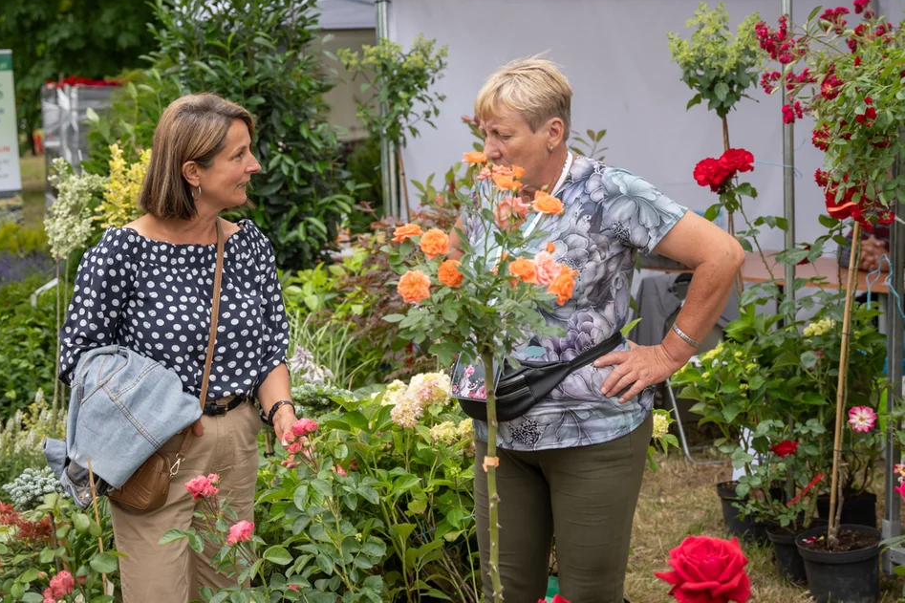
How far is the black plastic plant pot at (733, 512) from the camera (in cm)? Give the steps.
Opposite edges: (718, 482), (754, 540)
Physical size ≈ 24.9 cm
Size in pixels = √((754 - 718)² + (540 - 482)²) = 68 px
Focal length ≈ 1010 px
Depth = focal length × physical size / size in pixels = 1010 × 24.9 / 68 = 369.8 cm
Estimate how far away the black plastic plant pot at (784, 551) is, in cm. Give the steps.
Opposite edges: (779, 527), (794, 583)
Physical size ≈ 19.1 cm
Size in pixels = √((794 - 779)² + (583 - 527)²) = 58 px
Depth = focal length × physical size / size in pixels = 1010 × 19.1 / 58 = 332.6 cm
